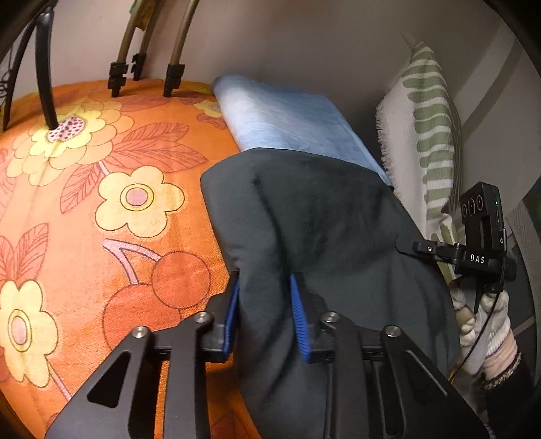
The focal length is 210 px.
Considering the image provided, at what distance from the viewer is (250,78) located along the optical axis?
34.5 cm

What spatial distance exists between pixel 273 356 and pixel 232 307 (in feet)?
0.123

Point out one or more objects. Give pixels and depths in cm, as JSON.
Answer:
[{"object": "orange flowered bedspread", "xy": [101, 202], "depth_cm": 11.3}]

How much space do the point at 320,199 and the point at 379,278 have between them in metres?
0.086

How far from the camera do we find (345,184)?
0.582ft

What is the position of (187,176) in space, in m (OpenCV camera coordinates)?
(-0.067, -0.038, 0.164)

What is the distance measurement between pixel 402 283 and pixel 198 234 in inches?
7.17

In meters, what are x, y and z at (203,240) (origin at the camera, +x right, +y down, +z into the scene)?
(-0.043, 0.013, 0.135)

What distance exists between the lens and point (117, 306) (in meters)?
0.083

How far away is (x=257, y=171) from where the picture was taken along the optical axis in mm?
141

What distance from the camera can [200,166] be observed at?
0.583 feet

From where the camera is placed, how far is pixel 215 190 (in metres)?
0.135

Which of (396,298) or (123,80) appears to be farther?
(123,80)

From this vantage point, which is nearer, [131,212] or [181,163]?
[131,212]

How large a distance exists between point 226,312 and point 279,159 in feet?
0.380

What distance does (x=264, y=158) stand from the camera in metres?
0.150

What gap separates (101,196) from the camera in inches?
4.57

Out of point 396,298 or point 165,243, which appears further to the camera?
point 396,298
